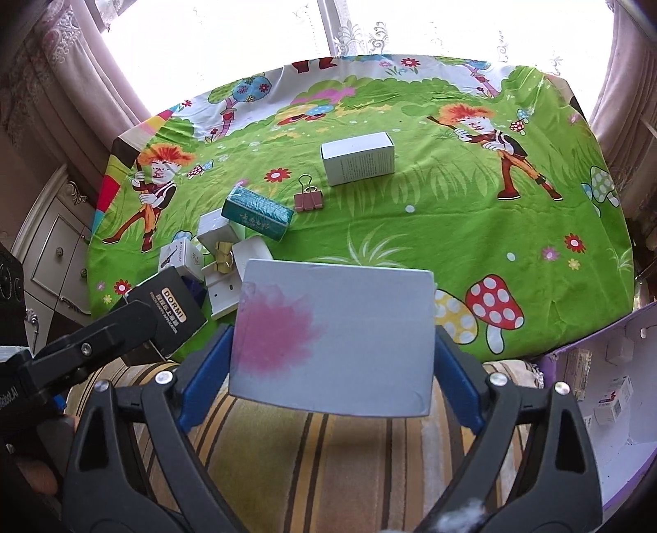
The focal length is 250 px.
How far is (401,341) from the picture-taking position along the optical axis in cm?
9.3

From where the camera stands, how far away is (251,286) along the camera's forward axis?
10.6 centimetres

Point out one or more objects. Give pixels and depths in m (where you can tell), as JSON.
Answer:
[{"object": "green cartoon cloth", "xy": [452, 213], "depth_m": 0.249}, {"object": "purple-edged white bin", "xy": [616, 369]}, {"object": "teal box", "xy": [259, 211], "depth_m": 0.240}, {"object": "striped cushion", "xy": [329, 472], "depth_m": 0.091}, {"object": "pink blotch", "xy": [275, 333], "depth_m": 0.097}, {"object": "white box", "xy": [357, 158], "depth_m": 0.271}]

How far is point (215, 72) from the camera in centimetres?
52.1

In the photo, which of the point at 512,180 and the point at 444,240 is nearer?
the point at 444,240

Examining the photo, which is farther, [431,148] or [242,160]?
[242,160]

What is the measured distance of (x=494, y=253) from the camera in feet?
0.699

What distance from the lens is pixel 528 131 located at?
0.958ft

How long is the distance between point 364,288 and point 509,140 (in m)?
0.391

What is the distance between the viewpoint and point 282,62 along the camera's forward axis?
0.545 meters

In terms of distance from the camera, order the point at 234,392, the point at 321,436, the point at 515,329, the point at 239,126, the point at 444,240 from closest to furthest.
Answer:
the point at 234,392 < the point at 321,436 < the point at 515,329 < the point at 444,240 < the point at 239,126

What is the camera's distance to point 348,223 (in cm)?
26.5

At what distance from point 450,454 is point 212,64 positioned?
0.853 metres

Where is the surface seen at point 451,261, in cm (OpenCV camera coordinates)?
(11.2, 0.6, 22.0)

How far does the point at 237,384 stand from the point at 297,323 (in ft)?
0.121

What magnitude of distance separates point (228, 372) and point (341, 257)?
6.71 inches

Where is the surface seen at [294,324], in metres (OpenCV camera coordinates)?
(-0.015, 0.028, 0.098)

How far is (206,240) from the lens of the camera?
0.252 meters
